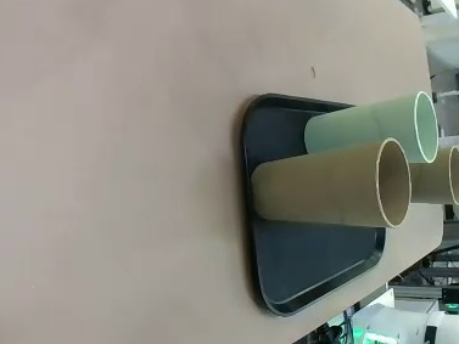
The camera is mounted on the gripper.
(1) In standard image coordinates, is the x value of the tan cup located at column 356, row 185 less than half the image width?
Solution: No.
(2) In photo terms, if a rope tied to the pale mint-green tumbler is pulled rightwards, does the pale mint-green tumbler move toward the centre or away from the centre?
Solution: Away from the centre.
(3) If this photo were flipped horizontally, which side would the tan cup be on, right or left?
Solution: Left.
